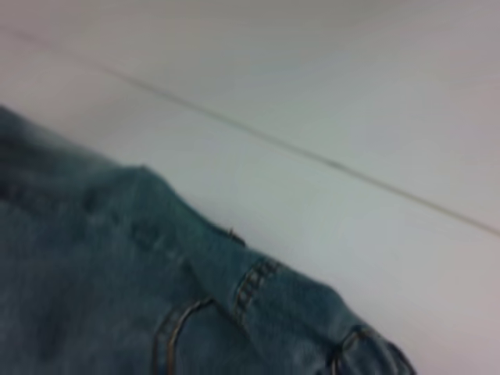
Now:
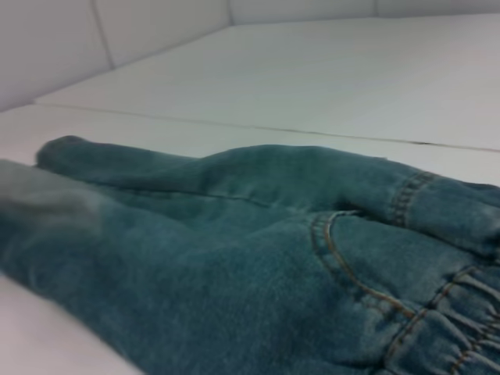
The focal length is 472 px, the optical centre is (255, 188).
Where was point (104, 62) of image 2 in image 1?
out of view
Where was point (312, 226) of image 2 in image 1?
[158, 334]
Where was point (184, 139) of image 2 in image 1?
[97, 104]
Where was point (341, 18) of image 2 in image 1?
out of view
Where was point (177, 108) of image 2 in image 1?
[102, 47]
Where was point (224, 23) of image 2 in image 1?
out of view
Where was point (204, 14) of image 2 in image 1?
out of view
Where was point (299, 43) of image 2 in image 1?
out of view
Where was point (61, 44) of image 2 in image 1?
out of view
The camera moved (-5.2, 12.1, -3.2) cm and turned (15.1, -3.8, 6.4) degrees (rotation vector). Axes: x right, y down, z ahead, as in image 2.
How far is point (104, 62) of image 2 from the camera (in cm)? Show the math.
In image 1: out of view, so can't triangulate
Estimated depth ≈ 94.6 cm
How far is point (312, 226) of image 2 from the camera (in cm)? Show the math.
In image 1: (158, 334)
Lens distortion: small
Corrected for the turn = (158, 334) rotated by (-15.1, 3.8, -6.4) degrees = (206, 493)
Shift in y = 493 − 226 = 267 px
Pixels from centre = 493 − 188 = 305 px
Depth = (focal length × move down − pixels from centre × move ahead) ÷ shift = (472 × 12.1 − 305 × (-3.2)) ÷ 267 = (5711.2 − (-976)) ÷ 267 = 6687.2 ÷ 267 = 25.0 cm
